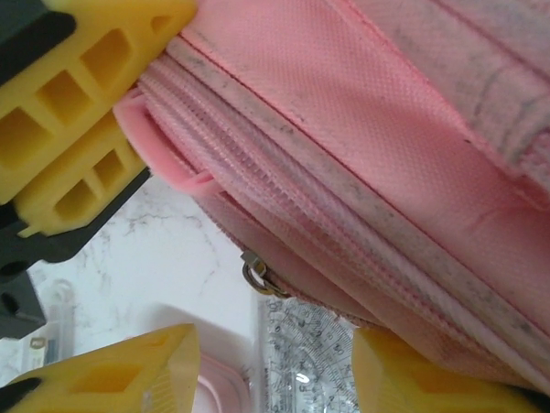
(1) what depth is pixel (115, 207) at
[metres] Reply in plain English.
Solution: That's 0.094 m.
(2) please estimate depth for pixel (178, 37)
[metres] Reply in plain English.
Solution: 0.077 m, roughly.
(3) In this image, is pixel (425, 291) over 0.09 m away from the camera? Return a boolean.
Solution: false
